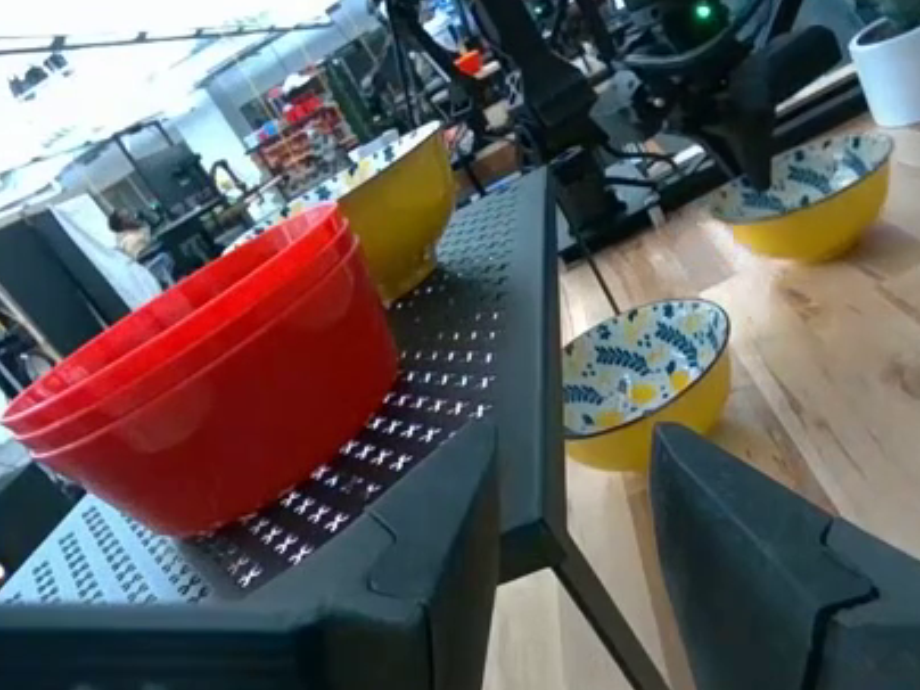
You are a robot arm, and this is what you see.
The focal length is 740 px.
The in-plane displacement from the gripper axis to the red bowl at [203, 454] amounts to 9.0 cm left and 3.7 cm down.
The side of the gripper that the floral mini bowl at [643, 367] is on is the right.
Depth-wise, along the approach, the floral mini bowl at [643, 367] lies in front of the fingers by 30.3 cm.
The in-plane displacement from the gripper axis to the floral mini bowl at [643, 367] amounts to 6.0 cm right and 11.1 cm down.
